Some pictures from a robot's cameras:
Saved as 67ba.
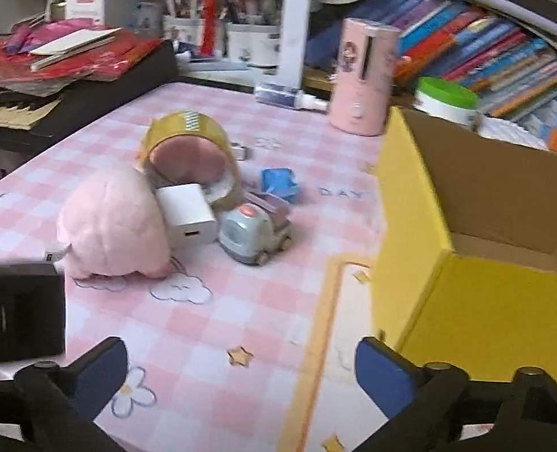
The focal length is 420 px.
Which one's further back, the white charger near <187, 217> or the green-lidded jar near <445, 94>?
The green-lidded jar

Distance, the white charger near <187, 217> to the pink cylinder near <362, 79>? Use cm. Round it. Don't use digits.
Thirty-five centimetres

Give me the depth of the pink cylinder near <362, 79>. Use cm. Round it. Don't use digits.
Fifty-six centimetres

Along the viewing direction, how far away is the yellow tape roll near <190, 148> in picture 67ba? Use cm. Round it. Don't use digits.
Forty centimetres

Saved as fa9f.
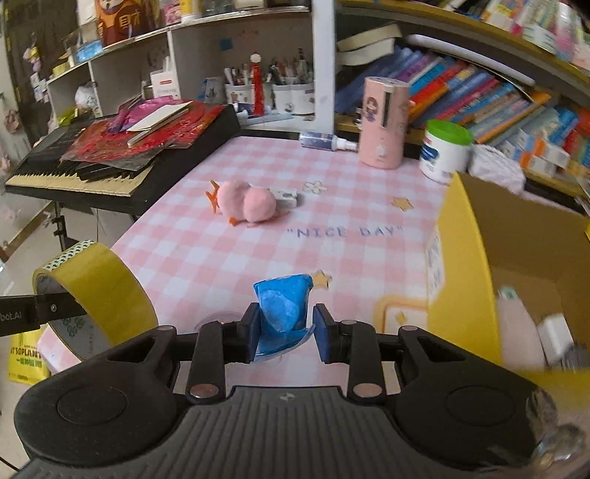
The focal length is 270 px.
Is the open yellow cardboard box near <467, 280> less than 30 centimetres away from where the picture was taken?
Yes

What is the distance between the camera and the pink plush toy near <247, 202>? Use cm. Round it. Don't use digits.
Thirty-five centimetres

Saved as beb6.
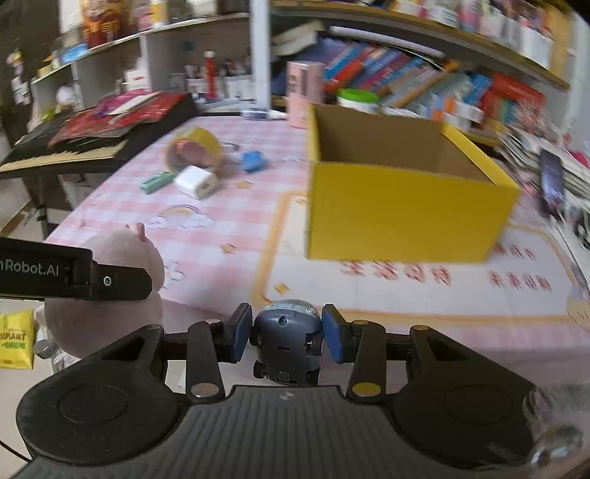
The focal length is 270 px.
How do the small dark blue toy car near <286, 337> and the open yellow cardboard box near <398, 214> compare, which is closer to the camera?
The small dark blue toy car

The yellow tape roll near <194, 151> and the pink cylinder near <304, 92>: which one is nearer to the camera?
The yellow tape roll

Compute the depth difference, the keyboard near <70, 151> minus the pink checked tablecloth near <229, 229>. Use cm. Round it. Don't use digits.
Twenty-five centimetres

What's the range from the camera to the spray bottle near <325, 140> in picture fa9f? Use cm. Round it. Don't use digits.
Fifty-three centimetres

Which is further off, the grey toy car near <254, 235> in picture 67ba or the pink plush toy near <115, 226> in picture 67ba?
The grey toy car

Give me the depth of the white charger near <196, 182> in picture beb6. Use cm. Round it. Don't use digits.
Thirty-eight centimetres

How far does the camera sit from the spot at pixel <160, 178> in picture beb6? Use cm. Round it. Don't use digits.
Forty-two centimetres

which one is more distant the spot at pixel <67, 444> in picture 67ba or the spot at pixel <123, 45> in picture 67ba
The spot at pixel <123, 45> in picture 67ba

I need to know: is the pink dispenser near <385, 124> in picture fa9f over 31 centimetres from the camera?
Yes

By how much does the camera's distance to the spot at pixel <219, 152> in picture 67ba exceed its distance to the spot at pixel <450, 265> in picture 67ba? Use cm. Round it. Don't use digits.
Twenty centimetres

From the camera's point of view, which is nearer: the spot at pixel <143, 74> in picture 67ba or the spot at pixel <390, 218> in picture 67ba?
The spot at pixel <390, 218> in picture 67ba

